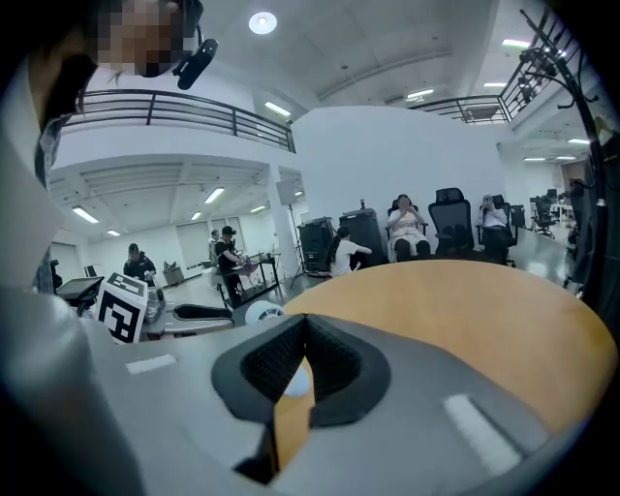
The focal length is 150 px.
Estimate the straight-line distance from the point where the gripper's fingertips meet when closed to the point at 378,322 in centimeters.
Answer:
30.9

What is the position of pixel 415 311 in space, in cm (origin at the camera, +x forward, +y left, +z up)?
(30.7, -27.2, -17.1)

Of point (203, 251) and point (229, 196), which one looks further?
point (203, 251)

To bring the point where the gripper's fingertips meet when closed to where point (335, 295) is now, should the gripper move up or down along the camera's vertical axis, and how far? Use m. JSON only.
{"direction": "down", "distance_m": 0.129}

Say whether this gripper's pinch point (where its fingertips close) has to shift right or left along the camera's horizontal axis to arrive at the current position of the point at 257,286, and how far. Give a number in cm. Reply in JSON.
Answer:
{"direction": "left", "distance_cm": 85.6}

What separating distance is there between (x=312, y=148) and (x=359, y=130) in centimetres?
96.3

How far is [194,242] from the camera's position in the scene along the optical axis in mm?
4425

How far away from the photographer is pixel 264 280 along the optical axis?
100.43 inches

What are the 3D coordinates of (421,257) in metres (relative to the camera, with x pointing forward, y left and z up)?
(1.497, -1.355, -0.150)

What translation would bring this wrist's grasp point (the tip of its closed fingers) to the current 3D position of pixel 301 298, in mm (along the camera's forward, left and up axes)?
(419, 19, -149)

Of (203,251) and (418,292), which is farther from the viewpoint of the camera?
(203,251)

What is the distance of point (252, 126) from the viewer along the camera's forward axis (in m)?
2.183

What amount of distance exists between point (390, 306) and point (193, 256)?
5.899m

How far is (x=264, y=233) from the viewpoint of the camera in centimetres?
536.1

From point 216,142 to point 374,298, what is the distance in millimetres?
2516

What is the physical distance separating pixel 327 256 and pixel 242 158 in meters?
1.936

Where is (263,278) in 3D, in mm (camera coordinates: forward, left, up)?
(2564, 812, -616)

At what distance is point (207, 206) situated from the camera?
4009mm

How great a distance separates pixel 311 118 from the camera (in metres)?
2.393

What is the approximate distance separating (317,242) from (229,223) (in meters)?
3.793

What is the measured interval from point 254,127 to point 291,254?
2.458 metres

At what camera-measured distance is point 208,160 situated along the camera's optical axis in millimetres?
1692

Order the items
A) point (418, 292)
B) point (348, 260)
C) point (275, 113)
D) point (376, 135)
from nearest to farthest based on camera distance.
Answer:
1. point (418, 292)
2. point (348, 260)
3. point (376, 135)
4. point (275, 113)

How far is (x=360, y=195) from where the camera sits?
2.323 meters

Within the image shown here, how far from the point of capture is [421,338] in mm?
225

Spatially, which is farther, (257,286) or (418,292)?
(257,286)

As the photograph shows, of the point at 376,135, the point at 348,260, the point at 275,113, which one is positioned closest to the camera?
the point at 348,260
